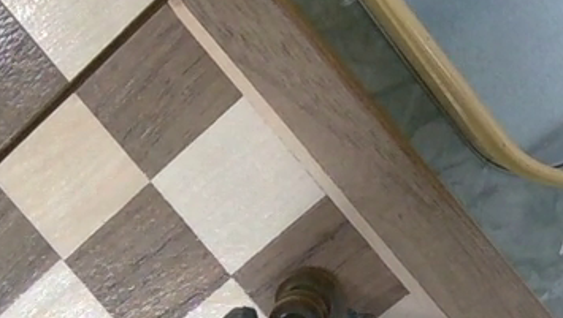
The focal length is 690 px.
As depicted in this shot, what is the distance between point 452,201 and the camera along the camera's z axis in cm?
15.6

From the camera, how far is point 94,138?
0.559ft

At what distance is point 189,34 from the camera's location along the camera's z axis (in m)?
0.165

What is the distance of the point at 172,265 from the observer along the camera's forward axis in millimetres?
168

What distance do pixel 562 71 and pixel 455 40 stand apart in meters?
0.027

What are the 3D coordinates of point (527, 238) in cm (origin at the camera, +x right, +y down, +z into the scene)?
(6.5, 2.1, 17.6)

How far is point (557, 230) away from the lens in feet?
0.574

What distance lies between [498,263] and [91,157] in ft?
0.328

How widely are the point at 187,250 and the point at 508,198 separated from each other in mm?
83

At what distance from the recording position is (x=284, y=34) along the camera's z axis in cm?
16.1

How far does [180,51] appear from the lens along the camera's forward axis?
16.6 centimetres

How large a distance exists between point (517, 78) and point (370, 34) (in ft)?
0.129

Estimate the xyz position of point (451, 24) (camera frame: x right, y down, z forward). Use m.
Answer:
(0.043, -0.034, 0.176)

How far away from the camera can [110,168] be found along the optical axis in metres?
0.170

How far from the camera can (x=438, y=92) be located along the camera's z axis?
15.2 cm

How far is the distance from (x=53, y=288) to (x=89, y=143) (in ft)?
0.125

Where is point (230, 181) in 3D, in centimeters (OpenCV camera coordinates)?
(-1.2, 0.6, 16.5)
